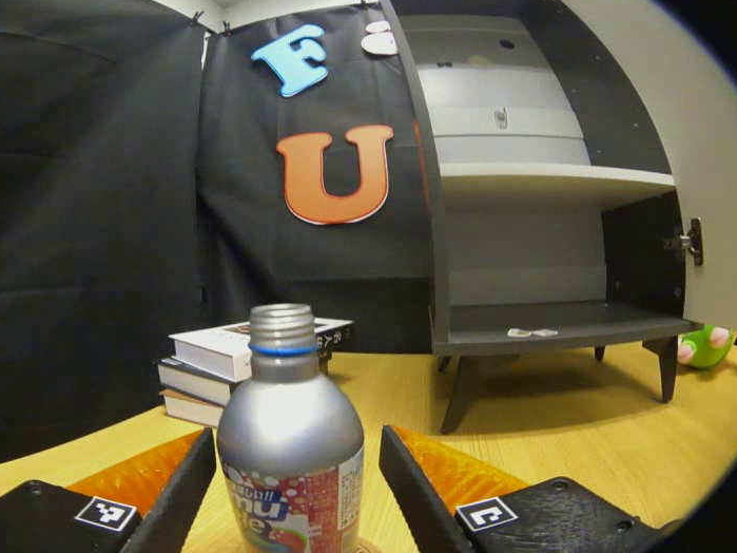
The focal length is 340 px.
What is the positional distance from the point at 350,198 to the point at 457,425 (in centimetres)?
61.1

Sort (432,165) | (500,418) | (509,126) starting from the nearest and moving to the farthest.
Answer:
(432,165)
(500,418)
(509,126)

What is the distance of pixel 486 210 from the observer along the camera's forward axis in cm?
56.6

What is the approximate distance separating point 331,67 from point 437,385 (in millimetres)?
969

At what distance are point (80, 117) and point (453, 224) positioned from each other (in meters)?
0.903

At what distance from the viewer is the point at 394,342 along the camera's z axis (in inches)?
30.73

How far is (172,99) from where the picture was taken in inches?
27.87

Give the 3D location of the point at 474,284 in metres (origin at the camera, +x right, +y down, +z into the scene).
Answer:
(0.192, 0.015, 0.585)

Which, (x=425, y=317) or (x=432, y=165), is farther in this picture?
(x=425, y=317)

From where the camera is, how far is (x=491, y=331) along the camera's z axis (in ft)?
1.253

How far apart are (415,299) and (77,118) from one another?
976 mm

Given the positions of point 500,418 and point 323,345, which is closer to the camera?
point 500,418

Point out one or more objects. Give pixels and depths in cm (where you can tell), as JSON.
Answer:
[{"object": "cabinet", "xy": [531, 189], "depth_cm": 38.1}, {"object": "bottle", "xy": [291, 462]}]

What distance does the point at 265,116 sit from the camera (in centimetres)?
83.1

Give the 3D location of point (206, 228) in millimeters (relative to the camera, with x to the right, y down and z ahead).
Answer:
(-435, -153, 830)

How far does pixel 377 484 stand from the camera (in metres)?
0.269

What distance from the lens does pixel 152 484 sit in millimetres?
73

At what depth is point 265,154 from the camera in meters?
0.827
